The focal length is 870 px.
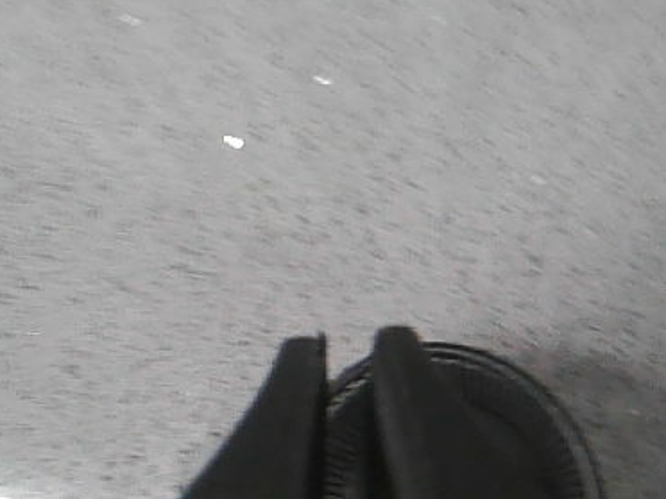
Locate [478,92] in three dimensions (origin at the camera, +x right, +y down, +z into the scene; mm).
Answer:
(65, -70, 386)

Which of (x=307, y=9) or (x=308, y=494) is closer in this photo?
(x=308, y=494)

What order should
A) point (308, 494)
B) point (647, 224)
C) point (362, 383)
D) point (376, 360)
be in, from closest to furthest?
point (308, 494) < point (376, 360) < point (362, 383) < point (647, 224)

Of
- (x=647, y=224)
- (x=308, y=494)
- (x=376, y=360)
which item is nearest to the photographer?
(x=308, y=494)

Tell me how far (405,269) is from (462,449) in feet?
0.928

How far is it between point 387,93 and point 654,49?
0.119 m

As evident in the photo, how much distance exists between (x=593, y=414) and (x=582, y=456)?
0.322 feet

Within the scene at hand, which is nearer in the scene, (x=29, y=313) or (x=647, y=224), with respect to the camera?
(x=647, y=224)

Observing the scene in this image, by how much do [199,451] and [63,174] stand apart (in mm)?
142

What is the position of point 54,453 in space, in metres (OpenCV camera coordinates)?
(-0.111, 0.081, 0.366)

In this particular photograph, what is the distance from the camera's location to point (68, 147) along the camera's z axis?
16.06 inches

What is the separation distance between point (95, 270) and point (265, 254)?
7.5 centimetres

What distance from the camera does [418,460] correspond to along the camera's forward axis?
84 millimetres

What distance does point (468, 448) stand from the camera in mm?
86

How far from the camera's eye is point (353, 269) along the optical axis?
37.0 cm

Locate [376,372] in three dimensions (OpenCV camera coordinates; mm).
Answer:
(5, 14, 103)

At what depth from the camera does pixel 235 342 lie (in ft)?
1.210

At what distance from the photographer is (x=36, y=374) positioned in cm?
37.7

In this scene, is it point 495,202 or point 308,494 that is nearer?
point 308,494

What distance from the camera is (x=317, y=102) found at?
396mm

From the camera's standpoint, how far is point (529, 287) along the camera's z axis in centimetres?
35.7

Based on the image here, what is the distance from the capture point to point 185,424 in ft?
1.188

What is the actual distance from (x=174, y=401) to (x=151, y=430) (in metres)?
0.014
